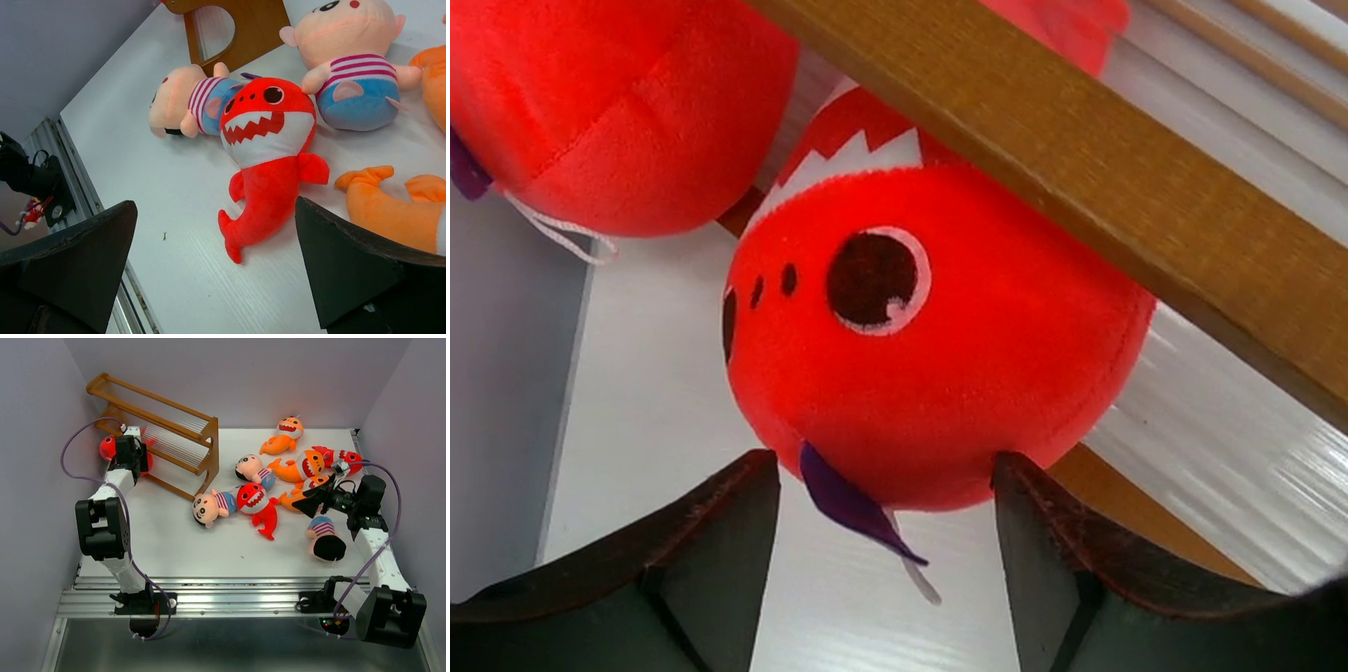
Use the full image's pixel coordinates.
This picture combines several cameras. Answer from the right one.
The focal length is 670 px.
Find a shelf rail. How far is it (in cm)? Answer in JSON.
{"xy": [1162, 227], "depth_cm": 9.8}
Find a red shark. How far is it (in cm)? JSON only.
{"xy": [931, 338], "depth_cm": 13.7}
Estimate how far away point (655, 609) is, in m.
0.081
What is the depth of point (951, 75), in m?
0.105
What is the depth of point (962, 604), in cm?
25.1
